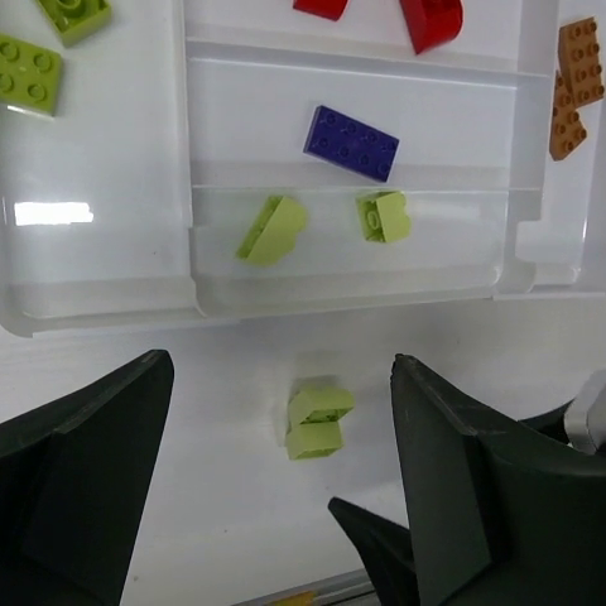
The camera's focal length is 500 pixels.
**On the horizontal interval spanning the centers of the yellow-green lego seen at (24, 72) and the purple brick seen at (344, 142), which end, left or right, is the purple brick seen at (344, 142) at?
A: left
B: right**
B: right

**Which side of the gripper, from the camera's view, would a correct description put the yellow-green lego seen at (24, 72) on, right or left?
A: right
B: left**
B: left

